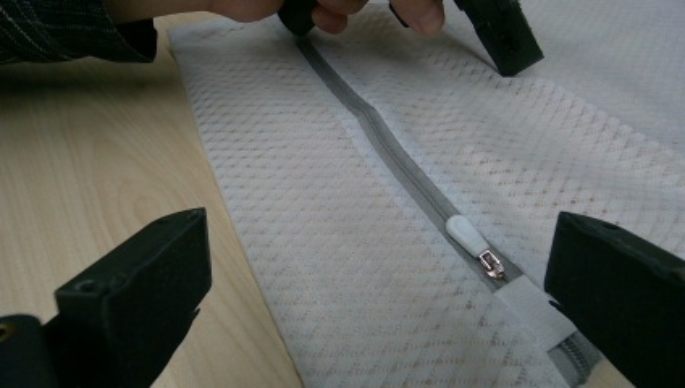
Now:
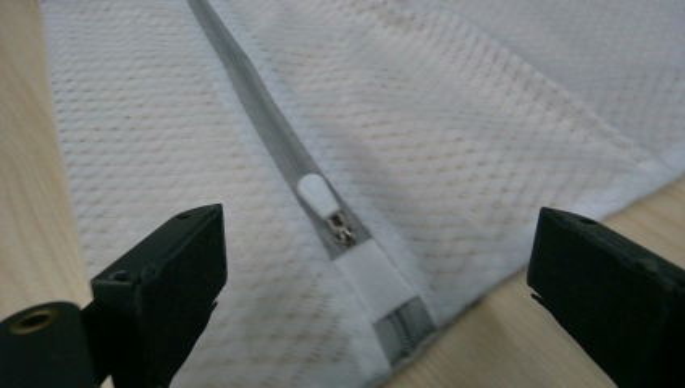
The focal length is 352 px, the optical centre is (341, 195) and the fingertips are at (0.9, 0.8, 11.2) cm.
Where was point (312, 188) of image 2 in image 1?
[462, 228]
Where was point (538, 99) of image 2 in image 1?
[641, 156]
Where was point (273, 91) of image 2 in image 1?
[401, 139]
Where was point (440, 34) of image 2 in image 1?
[536, 98]
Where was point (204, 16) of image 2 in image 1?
[322, 70]
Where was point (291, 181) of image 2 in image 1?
[435, 221]
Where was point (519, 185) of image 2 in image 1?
[645, 231]
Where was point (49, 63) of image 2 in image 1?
[195, 106]
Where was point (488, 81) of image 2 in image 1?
[588, 138]
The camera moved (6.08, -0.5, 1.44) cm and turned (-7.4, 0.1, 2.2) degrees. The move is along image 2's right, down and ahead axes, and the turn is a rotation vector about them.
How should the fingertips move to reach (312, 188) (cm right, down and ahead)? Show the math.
Match in image 1: (462, 228)
Lens distortion: small
Corrected for the turn = (462, 228) rotated by (7.4, -0.1, -2.2) degrees = (461, 178)
Disparity in x = 461 − 312 = 149 px
Pixels from centre = 461 − 341 = 120 px
Depth = (focal length × move right − pixels from centre × move ahead) ÷ disparity = (352 × 6.08 − 120 × 1.44) ÷ 149 = (2140.16 − 172.8) ÷ 149 = 1967.36 ÷ 149 = 13.2 cm
Right of the camera = (x − centre x) × depth ÷ focal length = (312 − 341) × 13.2 ÷ 352 = -1.1 cm
Down from the camera = (y − centre y) × depth ÷ focal length = (188 − 195) × 13.2 ÷ 352 = -0.3 cm
Offset = (right, down, depth) − fingertips = (-1.1, -0.3, 13.2) − (0.9, 0.8, 11.2) = (-2.0, -1.1, 2.0) cm
Between the fingers? no
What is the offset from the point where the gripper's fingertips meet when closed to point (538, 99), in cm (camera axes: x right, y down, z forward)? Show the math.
Match in image 1: (641, 156)
Lens distortion: small
Corrected for the turn = (641, 156) rotated by (7.4, -0.1, -2.2) degrees = (645, 97)
Disparity in x = 645 − 538 = 107 px
Pixels from centre = 645 − 341 = 304 px
Depth = (focal length × move right − pixels from centre × move ahead) ÷ disparity = (352 × 6.08 − 304 × 1.44) ÷ 107 = (2140.16 − 437.76) ÷ 107 = 1702.4 ÷ 107 = 15.9 cm
Right of the camera = (x − centre x) × depth ÷ focal length = (538 − 341) × 15.9 ÷ 352 = 8.9 cm
Down from the camera = (y − centre y) × depth ÷ focal length = (99 − 195) × 15.9 ÷ 352 = -4.3 cm
Offset = (right, down, depth) − fingertips = (8.9, -4.3, 15.9) − (0.9, 0.8, 11.2) = (8.0, -5.1, 4.7) cm
Between the fingers? no
